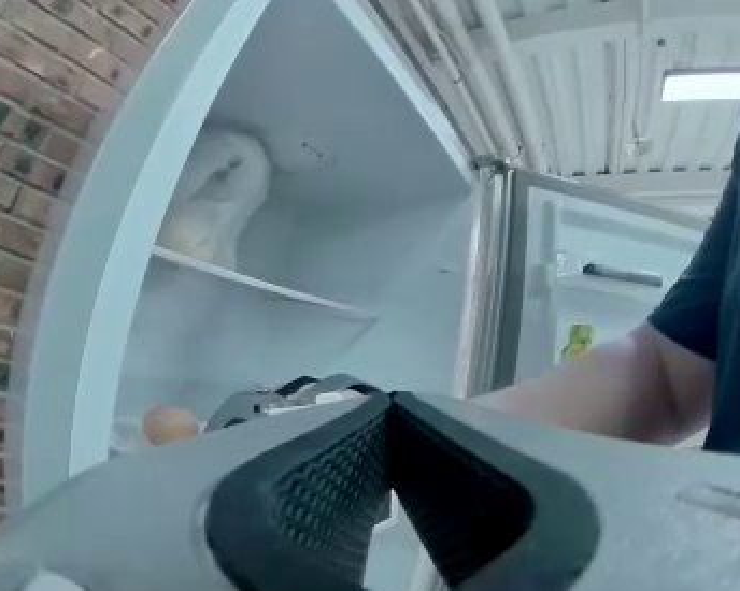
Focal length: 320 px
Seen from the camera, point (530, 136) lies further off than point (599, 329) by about 1486 mm.
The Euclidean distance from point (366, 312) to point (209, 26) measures 491 mm.
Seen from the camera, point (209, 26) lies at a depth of 134 mm.
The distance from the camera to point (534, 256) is 448 mm.
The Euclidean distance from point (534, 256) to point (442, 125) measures 239 mm.
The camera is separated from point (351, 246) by 622 mm.
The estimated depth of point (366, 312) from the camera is 585 mm.
